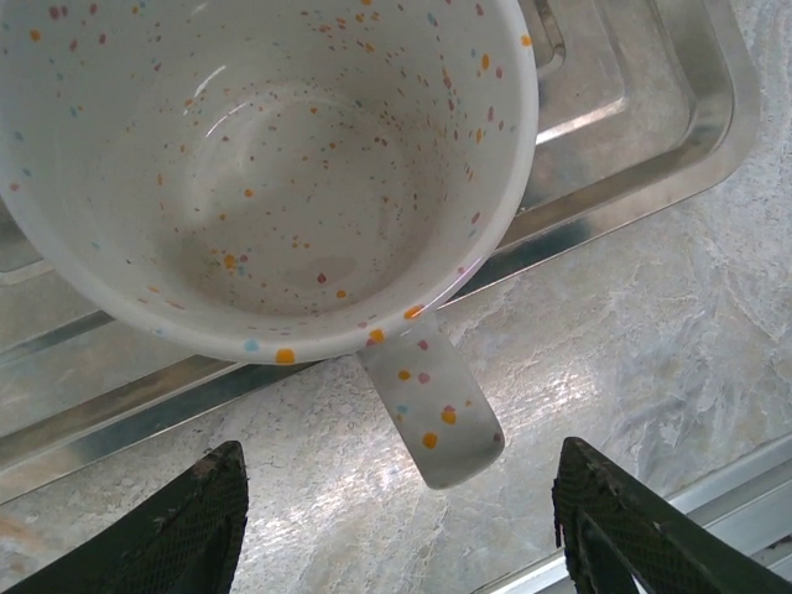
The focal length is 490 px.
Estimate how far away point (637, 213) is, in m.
0.183
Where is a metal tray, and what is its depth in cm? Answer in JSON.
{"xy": [650, 92], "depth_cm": 19.0}
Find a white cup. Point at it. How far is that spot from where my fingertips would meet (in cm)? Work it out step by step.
Where the fingertips would meet: pixel (401, 466), depth ≈ 9.6 cm
White cup: pixel (270, 180), depth ≈ 16.1 cm
Ahead = object depth - fingertip depth = 16.1 - 9.6 = 6.5 cm
Right of the fingertips ≈ -4.3 cm
Down from the fingertips ≈ -7.3 cm
Straight-line distance = √(ahead² + right² + down²) = √(6.5² + (-4.3)² + (-7.3)²) = 10.7 cm
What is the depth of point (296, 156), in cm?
16.4
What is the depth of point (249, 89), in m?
0.153
